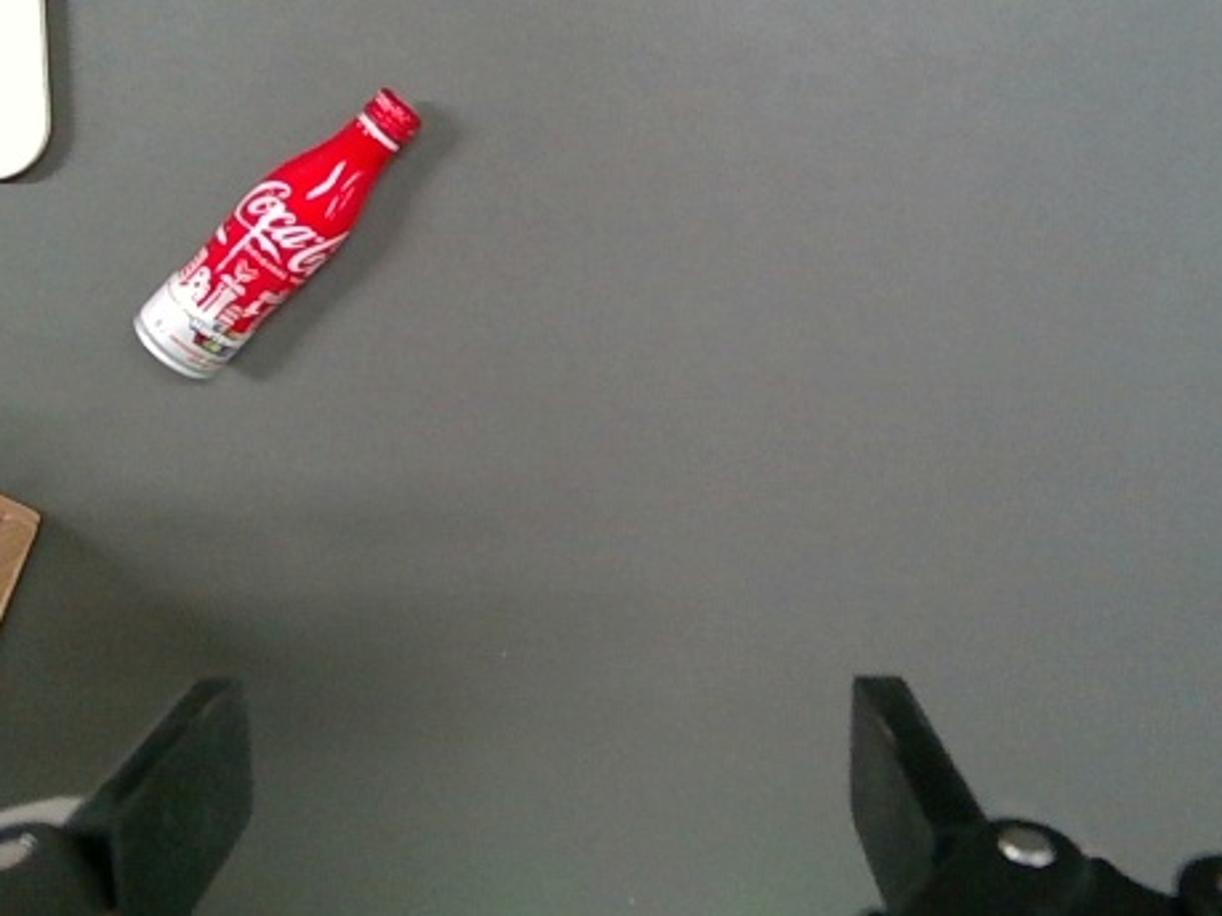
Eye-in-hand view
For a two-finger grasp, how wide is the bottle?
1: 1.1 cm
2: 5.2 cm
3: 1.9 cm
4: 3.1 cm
2
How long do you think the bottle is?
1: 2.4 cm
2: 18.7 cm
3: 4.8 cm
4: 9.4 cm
2
